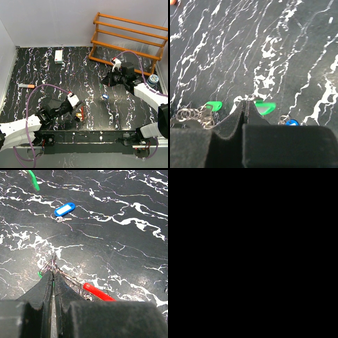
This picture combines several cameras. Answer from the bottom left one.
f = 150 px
* **distance camera to the blue key at pixel (64,209):** 318 mm
* **measured distance the blue key at pixel (64,209) to point (18,296):** 196 mm
* **point (156,269) observed depth:** 267 mm
* **sensor-to-point (18,296) distance:** 239 mm
